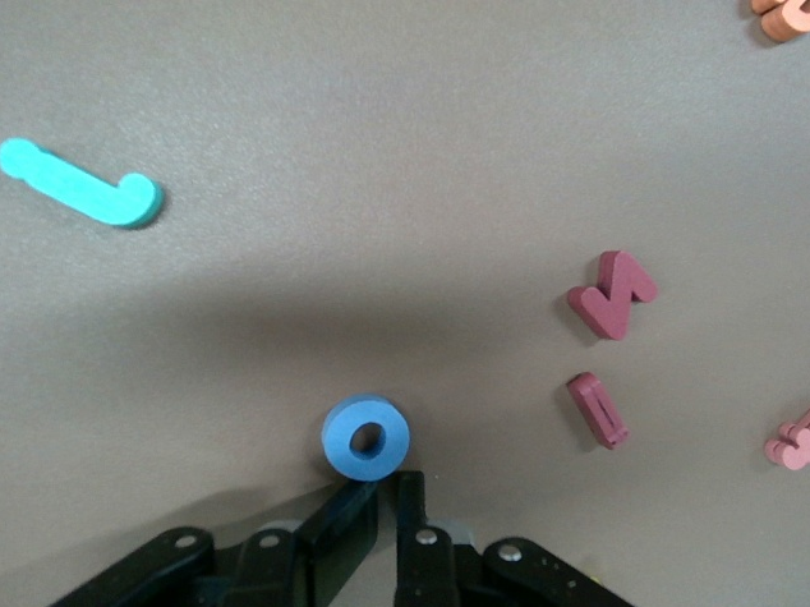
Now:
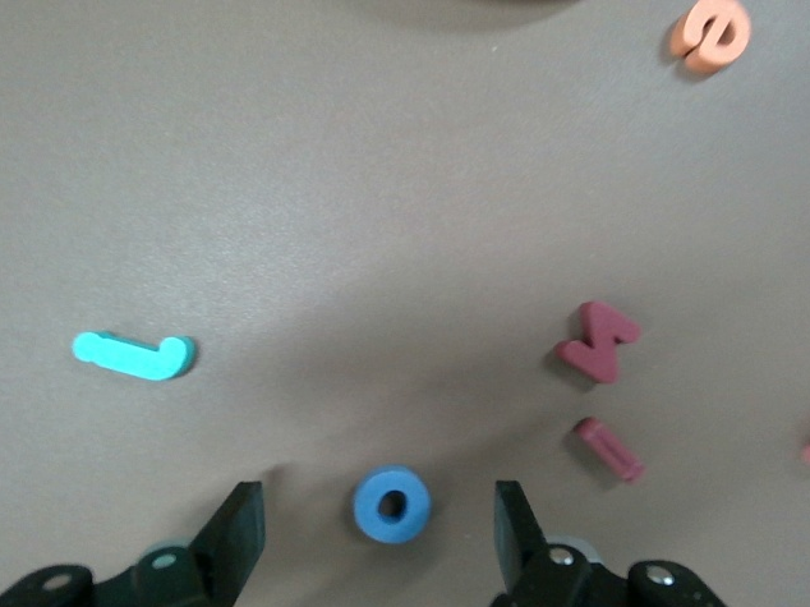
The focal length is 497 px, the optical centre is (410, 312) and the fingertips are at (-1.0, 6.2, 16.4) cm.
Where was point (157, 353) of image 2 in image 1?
[115, 189]
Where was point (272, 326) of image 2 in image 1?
[265, 194]
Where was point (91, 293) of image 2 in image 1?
[33, 93]
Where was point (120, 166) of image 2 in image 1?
out of view
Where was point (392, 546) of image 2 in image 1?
[362, 482]
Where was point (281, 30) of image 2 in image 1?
out of view
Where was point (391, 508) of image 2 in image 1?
[365, 441]
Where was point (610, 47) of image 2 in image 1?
out of view
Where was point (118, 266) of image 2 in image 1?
[76, 67]
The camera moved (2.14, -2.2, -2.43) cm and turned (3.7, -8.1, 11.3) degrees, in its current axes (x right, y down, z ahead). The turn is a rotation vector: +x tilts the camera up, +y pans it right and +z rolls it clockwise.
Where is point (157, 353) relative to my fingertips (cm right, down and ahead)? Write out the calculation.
Same point in image 1: (115, 189)
Lens distortion: small
With the camera's turn undone = (115, 189) rotated by (-3.7, 8.1, -11.3) degrees = (192, 278)
Disparity in y = 278 - 353 = -75 px
Pixels from centre = 278 - 312 = -34 px
Depth = (focal length × move down - pixels from centre × move ahead) / disparity = (497 × (-2.2) - (-34) × (-2.43)) / (-75) = (-1093.4 - 82.62) / (-75) = -1176.02 / (-75) = 15.7 cm
Right of the camera = (x - centre x) × depth / focal length = (157 - 410) × 15.7 / 497 = -8.0 cm
Down from the camera = (y - centre y) × depth / focal length = (353 - 312) × 15.7 / 497 = 1.3 cm
From the fingertips = (right, down, depth) - fingertips = (-8.0, 1.3, 15.7) - (-1.0, 6.2, 16.4) = (-7.0, -4.9, -0.7) cm
Between the fingers? no
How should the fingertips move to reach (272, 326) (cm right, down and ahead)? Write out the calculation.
Same point in image 1: (265, 194)
Lens distortion: small
With the camera's turn undone = (265, 194) rotated by (-3.7, 8.1, -11.3) degrees = (323, 253)
Disparity in y = 253 - 326 = -73 px
Pixels from centre = 253 - 312 = -59 px
Depth = (focal length × move down - pixels from centre × move ahead) / disparity = (497 × (-2.2) - (-59) × (-2.43)) / (-73) = (-1093.4 - 143.37) / (-73) = -1236.77 / (-73) = 16.9 cm
Right of the camera = (x - centre x) × depth / focal length = (272 - 410) × 16.9 / 497 = -4.7 cm
Down from the camera = (y - centre y) × depth / focal length = (326 - 312) × 16.9 / 497 = 0.5 cm
From the fingertips = (right, down, depth) - fingertips = (-4.7, 0.5, 16.9) - (-1.0, 6.2, 16.4) = (-3.7, -5.7, 0.5) cm
Between the fingers? no
